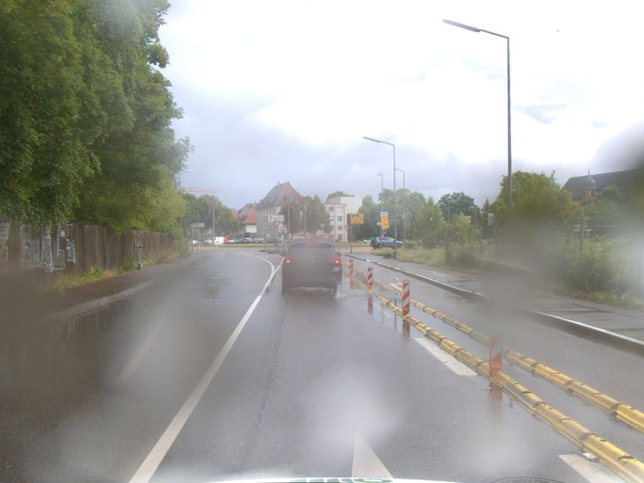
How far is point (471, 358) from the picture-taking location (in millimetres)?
7693

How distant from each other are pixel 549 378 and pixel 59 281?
17.2 m

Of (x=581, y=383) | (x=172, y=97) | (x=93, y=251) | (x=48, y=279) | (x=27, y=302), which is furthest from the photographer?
(x=93, y=251)

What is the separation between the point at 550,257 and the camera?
68.3 ft

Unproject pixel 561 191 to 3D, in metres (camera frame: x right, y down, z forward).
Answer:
(14.40, -2.87, 39.40)

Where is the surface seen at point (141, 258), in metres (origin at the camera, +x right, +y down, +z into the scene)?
(-10.71, 0.98, 38.38)

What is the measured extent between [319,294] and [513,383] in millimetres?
11139

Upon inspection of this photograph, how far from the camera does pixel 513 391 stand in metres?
7.36

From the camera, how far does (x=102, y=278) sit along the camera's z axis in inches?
979

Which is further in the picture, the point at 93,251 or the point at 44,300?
the point at 93,251

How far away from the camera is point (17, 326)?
11752 mm

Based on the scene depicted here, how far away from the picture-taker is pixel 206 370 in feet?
26.5

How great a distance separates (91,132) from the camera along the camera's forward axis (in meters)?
13.4

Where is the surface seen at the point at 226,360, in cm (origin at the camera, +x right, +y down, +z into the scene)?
(-131, 156, 887)

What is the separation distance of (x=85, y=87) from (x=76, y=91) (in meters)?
2.58

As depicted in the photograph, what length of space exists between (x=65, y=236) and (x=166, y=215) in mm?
8341

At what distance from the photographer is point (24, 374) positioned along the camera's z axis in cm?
1782

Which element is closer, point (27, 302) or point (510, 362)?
point (510, 362)

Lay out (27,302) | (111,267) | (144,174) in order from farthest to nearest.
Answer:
(111,267)
(144,174)
(27,302)

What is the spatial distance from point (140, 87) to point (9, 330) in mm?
11401

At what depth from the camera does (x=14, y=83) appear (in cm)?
1173

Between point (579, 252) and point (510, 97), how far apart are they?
7.13 meters

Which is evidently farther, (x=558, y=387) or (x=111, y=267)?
(x=111, y=267)
